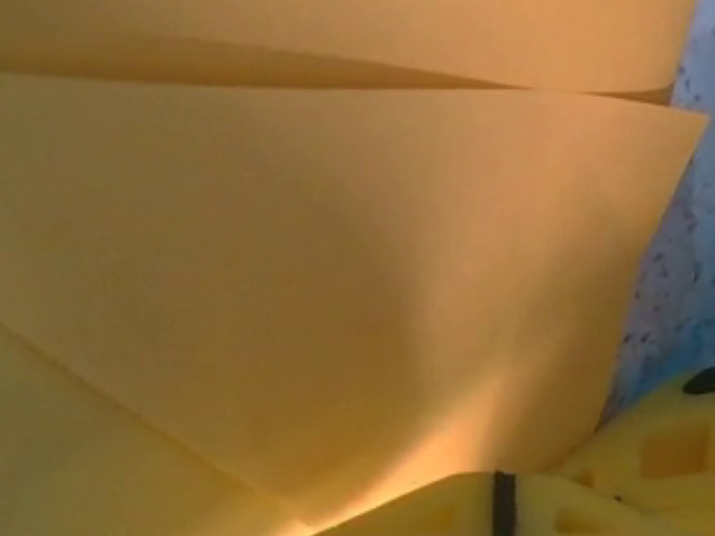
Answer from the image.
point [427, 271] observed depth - 0.097 m
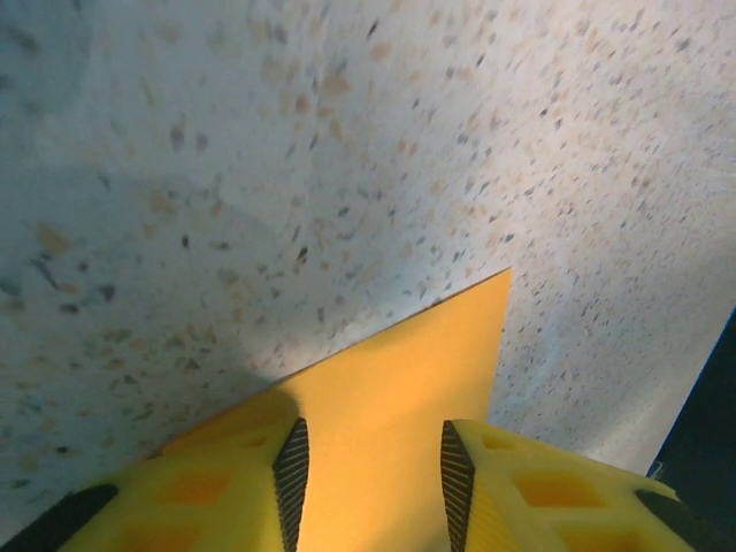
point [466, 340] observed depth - 0.128 m
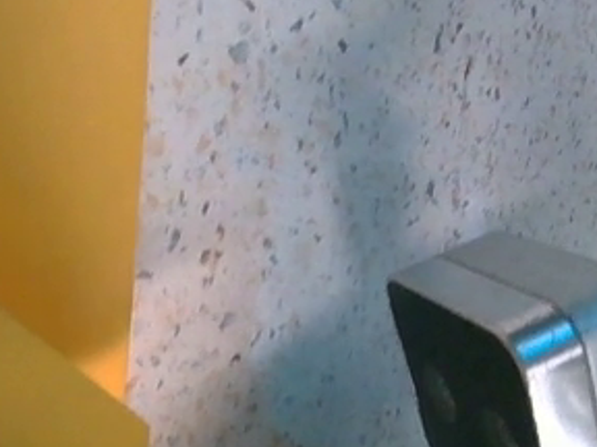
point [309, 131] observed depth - 0.143 m
